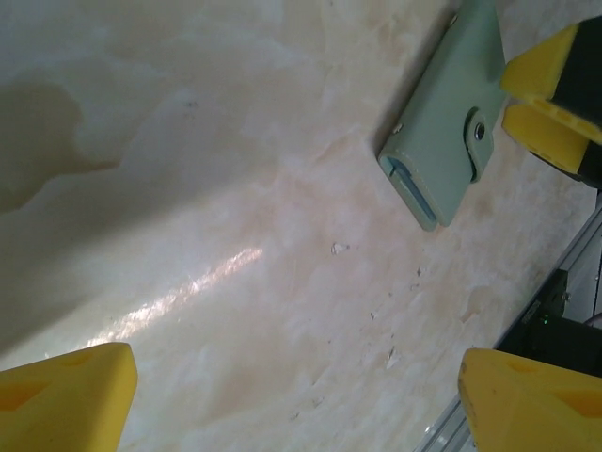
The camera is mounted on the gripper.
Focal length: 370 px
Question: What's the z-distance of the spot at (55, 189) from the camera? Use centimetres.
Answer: 9.9 cm

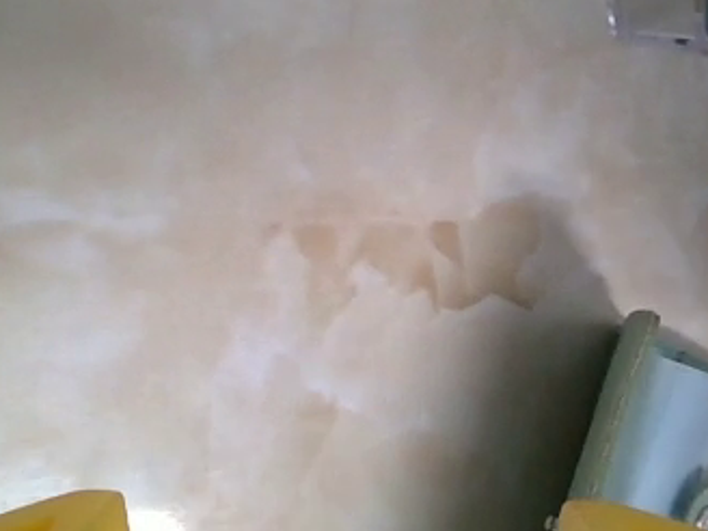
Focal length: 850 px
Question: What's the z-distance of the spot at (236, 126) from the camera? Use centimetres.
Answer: 14.7 cm

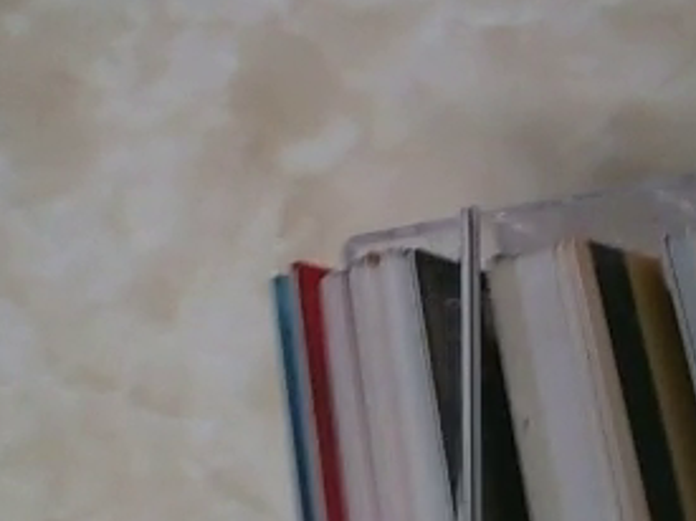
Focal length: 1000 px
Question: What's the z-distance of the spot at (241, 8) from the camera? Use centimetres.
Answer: 33.5 cm

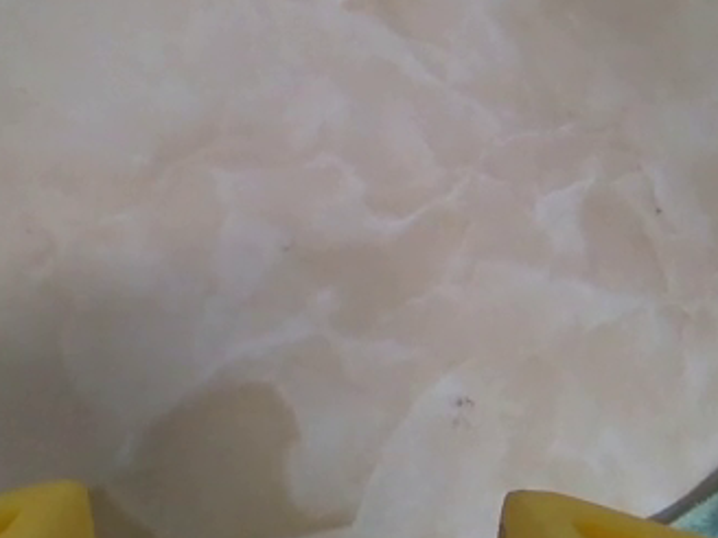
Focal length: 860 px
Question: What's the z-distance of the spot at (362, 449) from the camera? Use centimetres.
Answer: 13.9 cm

